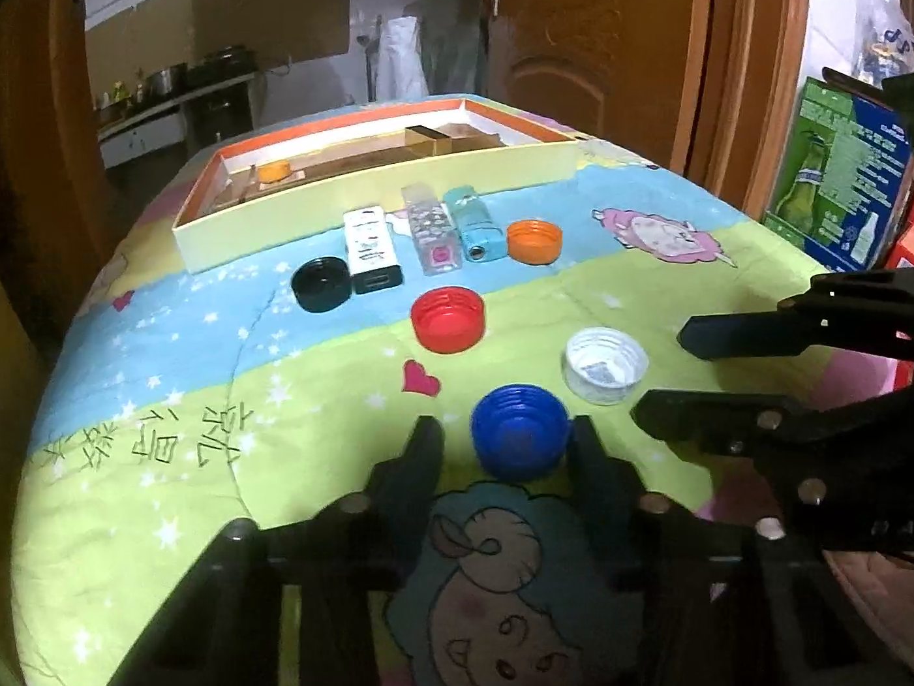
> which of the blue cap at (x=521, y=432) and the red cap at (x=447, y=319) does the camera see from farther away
The red cap.
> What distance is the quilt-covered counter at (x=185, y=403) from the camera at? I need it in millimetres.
~124 mm.
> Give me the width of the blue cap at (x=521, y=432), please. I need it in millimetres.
~31 mm.
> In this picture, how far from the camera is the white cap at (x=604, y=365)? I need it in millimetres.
~147 mm.
